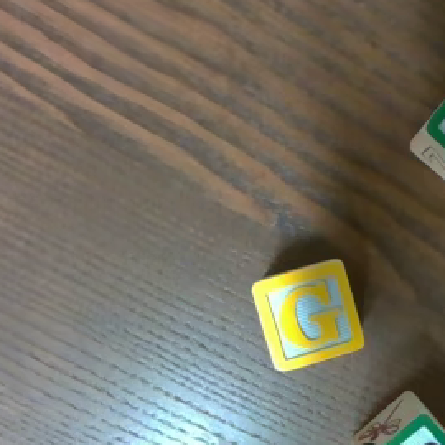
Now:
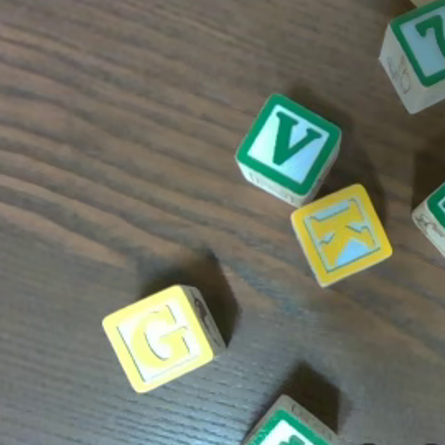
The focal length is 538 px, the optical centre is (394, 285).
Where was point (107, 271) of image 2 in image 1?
[244, 224]
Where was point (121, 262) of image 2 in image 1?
[260, 217]
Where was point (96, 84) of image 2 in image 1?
[265, 13]
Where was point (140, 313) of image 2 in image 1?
[293, 285]
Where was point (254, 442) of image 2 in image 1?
[391, 443]
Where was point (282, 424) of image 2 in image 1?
[423, 430]
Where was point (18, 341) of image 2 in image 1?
[140, 285]
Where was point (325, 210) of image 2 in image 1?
out of view
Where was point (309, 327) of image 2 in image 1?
out of view
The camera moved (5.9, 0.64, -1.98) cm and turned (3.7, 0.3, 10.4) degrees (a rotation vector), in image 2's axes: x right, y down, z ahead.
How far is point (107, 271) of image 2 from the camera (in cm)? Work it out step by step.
Match in image 1: (244, 224)
Lens distortion: small
Without the rotation = (244, 224) rotated by (-3.7, -0.3, -10.4) degrees = (236, 287)
Disparity in x = 236 − 107 = 129 px
Pixels from centre = 236 − 394 = -158 px
Depth = (focal length × move right − pixels from centre × move ahead) / disparity = (538 × 5.9 − (-158) × (-1.98)) / 129 = (3174.2 − 312.84) / 129 = 2861.36 / 129 = 22.2 cm
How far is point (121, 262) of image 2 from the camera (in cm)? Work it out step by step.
Match in image 1: (260, 217)
Lens distortion: small
Without the rotation = (260, 217) rotated by (-3.7, -0.3, -10.4) degrees = (251, 277)
Disparity in x = 251 − 121 = 130 px
Pixels from centre = 251 − 394 = -143 px
Depth = (focal length × move right − pixels from centre × move ahead) / disparity = (538 × 5.9 − (-143) × (-1.98)) / 130 = (3174.2 − 283.14) / 130 = 2891.06 / 130 = 22.2 cm
